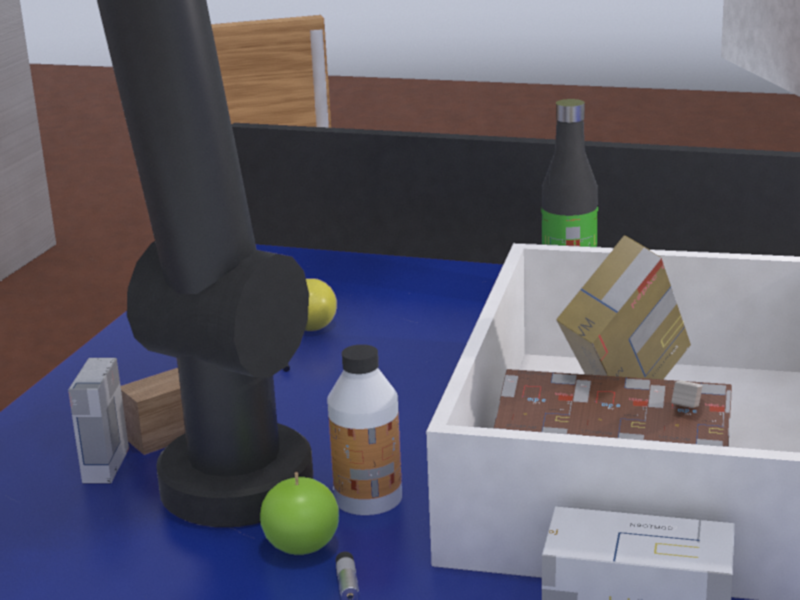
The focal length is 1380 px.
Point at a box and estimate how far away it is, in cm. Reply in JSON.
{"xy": [626, 317], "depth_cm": 115.8}
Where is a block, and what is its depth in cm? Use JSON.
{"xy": [686, 394], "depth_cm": 112.6}
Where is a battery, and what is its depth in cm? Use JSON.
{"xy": [347, 576], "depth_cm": 105.4}
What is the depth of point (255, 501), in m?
1.142
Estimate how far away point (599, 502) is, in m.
1.029
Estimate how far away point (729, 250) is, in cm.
167.3
